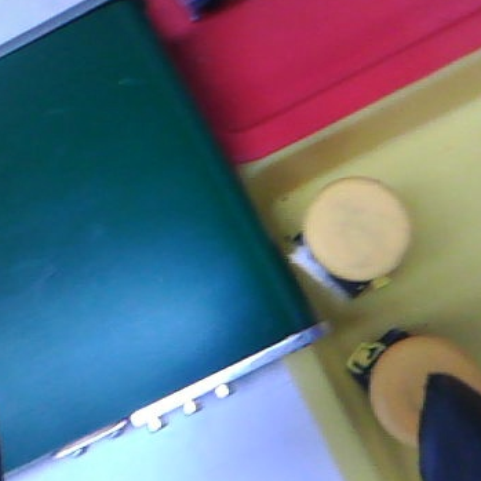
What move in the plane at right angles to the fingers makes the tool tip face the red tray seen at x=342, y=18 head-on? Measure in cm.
6.3 centimeters right, 6.0 centimeters up.
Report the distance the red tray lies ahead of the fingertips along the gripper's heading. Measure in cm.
Roughly 25.5 centimeters.
